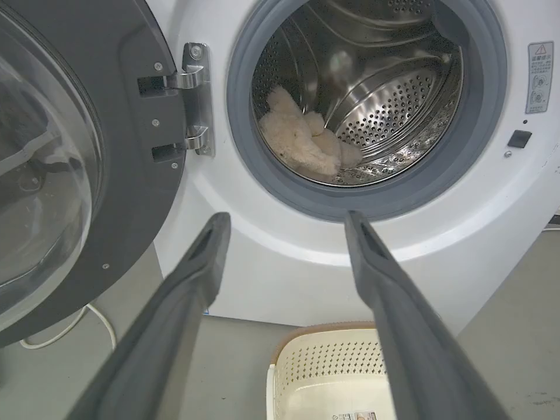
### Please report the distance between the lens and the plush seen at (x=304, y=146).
50.7 cm.

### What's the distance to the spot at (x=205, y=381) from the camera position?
54.7 cm.

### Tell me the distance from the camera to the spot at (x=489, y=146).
35.4 cm.

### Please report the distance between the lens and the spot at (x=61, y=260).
26.4 cm.

